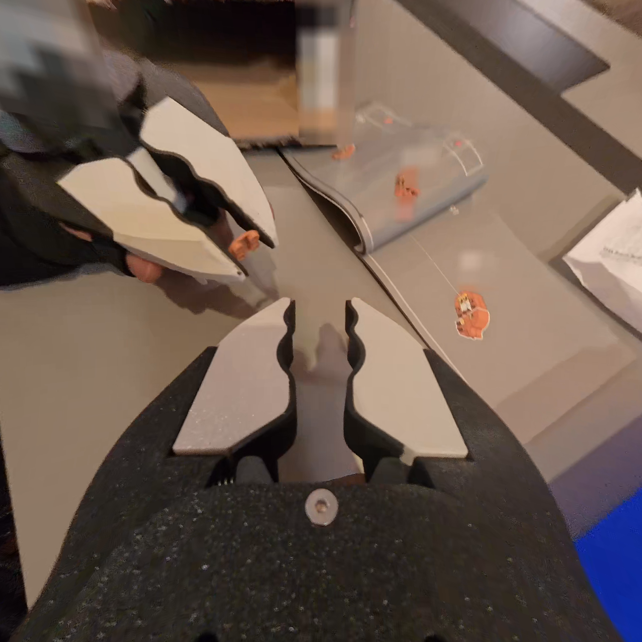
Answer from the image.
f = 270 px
[INFO] camera-to-spot at pixel [500, 203] distance (cm): 25.5
[INFO] depth order the spot at pixel [251, 396] vs the spot at pixel [586, 371] - farther: spot at pixel [586, 371]
[INFO] farther target (the spot at pixel [569, 209], the spot at pixel [632, 398]): spot at pixel [569, 209]
[INFO] 3D dist the spot at pixel [569, 209] to the spot at pixel [500, 203] (cm): 6.1
[INFO] depth reading for the spot at pixel [127, 191] (cm): 11.9
